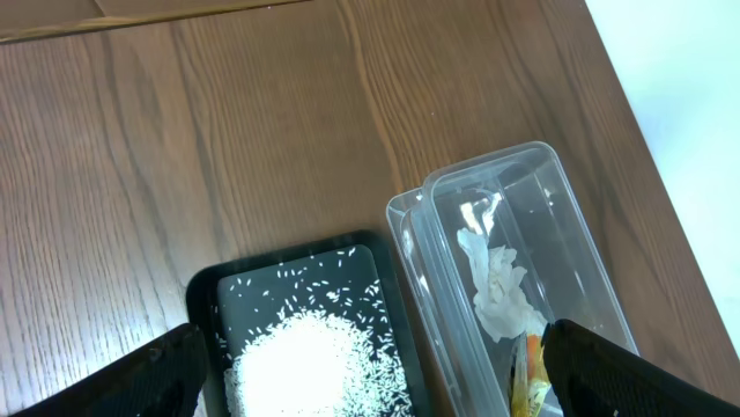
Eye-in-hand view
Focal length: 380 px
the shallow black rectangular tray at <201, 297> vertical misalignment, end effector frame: 15.9 centimeters down
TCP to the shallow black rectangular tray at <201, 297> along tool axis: 21.2 centimeters
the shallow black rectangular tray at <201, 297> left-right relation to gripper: left
